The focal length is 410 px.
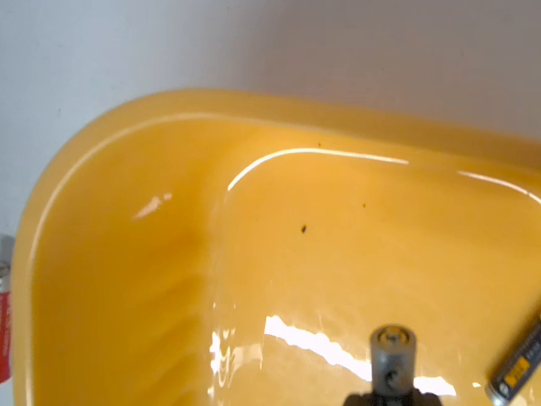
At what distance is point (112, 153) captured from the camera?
0.101 meters

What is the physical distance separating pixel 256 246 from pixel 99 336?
0.171 ft

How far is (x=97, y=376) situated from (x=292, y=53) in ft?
0.351

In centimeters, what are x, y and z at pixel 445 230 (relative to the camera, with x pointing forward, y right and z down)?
(13.3, 6.0, 0.9)

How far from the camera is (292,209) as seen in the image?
0.496 feet

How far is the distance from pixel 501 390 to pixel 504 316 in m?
0.024

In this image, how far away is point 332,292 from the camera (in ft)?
0.503

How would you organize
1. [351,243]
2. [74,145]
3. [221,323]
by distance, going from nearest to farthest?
[74,145]
[351,243]
[221,323]

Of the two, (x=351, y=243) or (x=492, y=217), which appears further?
(x=351, y=243)

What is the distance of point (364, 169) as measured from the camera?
0.138 meters

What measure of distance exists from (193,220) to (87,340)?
45mm

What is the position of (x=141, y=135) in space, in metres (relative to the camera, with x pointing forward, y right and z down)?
(0.098, -0.026, -0.014)

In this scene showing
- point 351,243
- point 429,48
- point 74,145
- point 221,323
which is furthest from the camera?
point 221,323

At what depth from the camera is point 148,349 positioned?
0.154 metres

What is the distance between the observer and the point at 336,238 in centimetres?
14.8

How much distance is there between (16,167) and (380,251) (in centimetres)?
14.5

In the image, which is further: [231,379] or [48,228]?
[231,379]

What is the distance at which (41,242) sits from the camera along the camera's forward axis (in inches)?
4.27

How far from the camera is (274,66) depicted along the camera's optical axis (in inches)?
5.69

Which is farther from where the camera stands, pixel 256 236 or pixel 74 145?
pixel 256 236

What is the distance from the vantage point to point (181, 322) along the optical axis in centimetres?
16.7

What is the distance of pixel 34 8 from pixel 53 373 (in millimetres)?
120

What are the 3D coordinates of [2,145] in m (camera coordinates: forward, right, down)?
(0.193, -0.098, -0.022)
